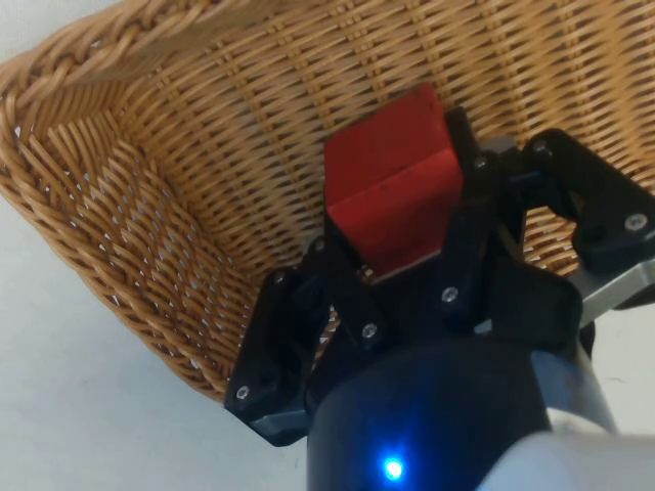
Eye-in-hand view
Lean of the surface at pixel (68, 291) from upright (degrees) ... 90
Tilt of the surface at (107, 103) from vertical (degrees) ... 30
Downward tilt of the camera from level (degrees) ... 50
